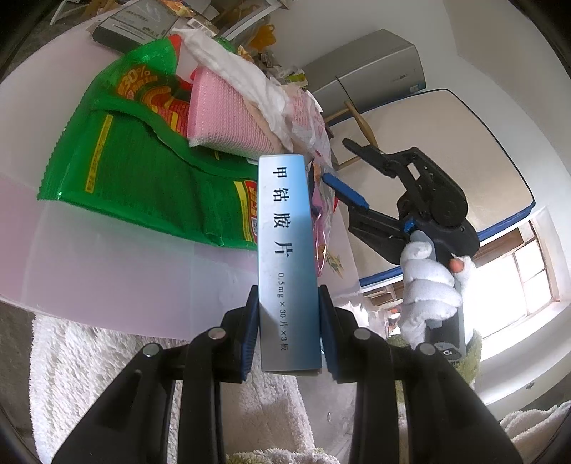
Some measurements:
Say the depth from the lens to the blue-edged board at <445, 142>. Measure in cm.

Roughly 131.7 cm.

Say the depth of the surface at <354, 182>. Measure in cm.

Roughly 163.5 cm.

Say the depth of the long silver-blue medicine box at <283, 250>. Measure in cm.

Roughly 12.0 cm.

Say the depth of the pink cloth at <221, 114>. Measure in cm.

Roughly 15.5 cm.

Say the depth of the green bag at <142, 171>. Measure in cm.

Roughly 11.4 cm.

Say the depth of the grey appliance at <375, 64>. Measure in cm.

Roughly 137.7 cm.

